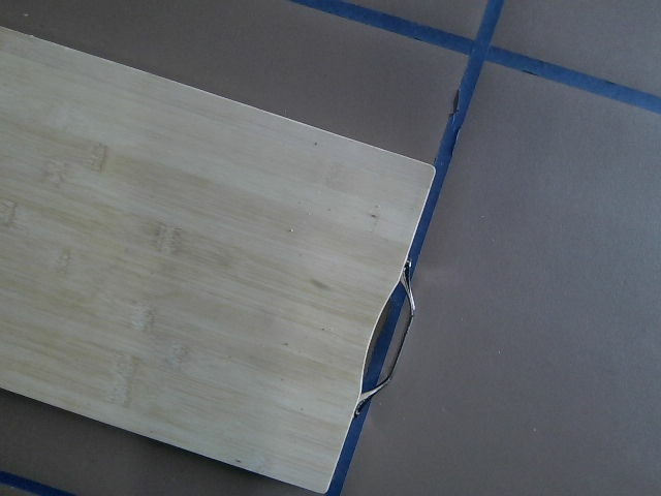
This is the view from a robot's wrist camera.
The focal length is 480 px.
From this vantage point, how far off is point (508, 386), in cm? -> approx. 33.9 cm
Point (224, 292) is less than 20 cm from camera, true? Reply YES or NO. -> NO
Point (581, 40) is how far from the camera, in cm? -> approx. 32.2 cm
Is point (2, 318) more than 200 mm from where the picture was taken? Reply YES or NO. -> YES
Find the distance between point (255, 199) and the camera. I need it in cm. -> approx. 32.5 cm
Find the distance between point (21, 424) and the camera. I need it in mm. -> approx. 349 mm
